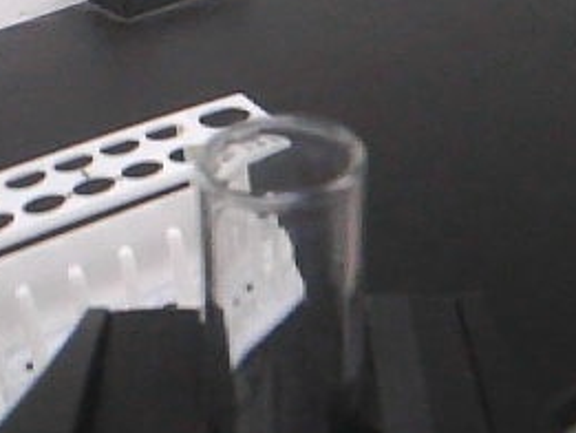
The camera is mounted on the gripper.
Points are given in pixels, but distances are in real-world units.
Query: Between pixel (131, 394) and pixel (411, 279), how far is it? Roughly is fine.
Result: The vector from pixel (411, 279) to pixel (131, 394) has a length of 53 cm.
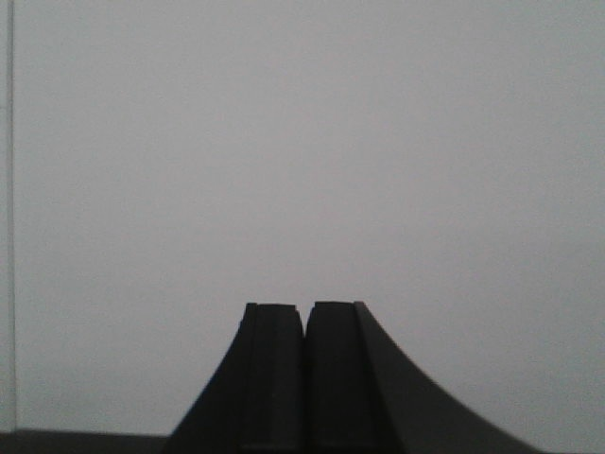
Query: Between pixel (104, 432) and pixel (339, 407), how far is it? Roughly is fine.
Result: The vector from pixel (339, 407) to pixel (104, 432) has a length of 88 cm.
